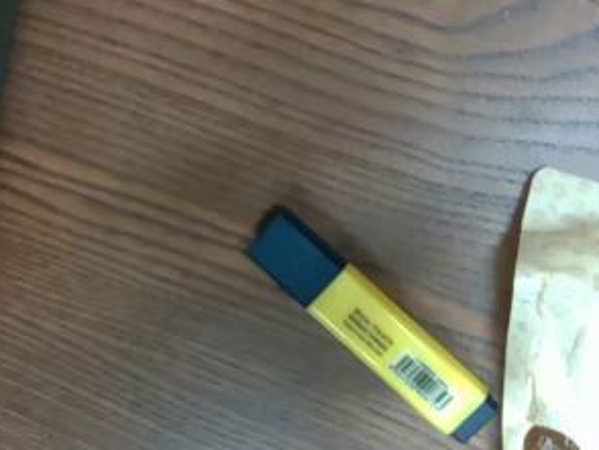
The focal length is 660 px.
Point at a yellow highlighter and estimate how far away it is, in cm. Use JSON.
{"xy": [306, 267], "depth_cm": 25.1}
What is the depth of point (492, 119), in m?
0.254
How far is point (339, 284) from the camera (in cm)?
25.1
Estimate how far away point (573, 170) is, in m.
0.254
